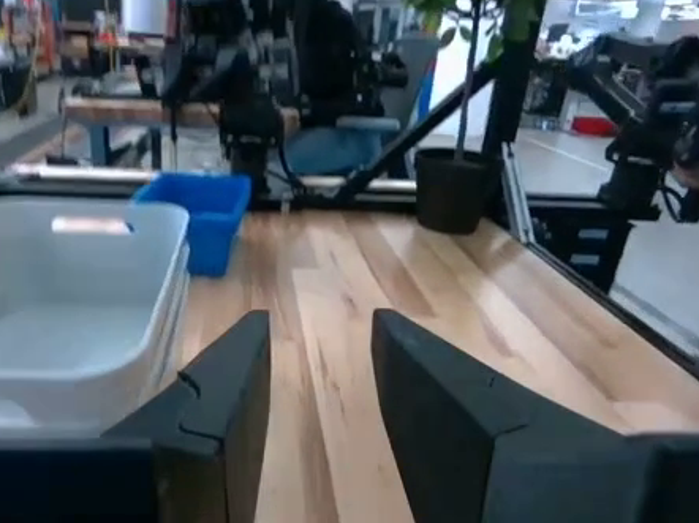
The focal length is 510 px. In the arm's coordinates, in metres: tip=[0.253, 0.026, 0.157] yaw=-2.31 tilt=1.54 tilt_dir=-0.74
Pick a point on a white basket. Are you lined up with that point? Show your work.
White basket: at (26, 349)
Going straight down, the gripper lands: below the image
Gap right in the image ≈ -0.193 m
Gap up in the image ≈ 0.237 m
Image right, in the arm's axes = (cos(yaw), sin(yaw)) = (cos(-2.31), sin(-2.31)) = (-0.674, -0.739)
Image up, in the arm's axes = (-sin(yaw), cos(yaw)) = (0.739, -0.674)
Move = gap right × image right + gap up × image up = -0.193 × (-0.674, -0.739) + 0.237 × (0.739, -0.674) = (0.305, -0.017) m
New position = tip + move = (0.253, 0.026) + (0.305, -0.017) = (0.558, 0.009) m
Length of the move = √(0.305² + (-0.017)²) = 0.305 m
Lined up (within 0.02 m)? 0.305 ≥ 0.02, so no
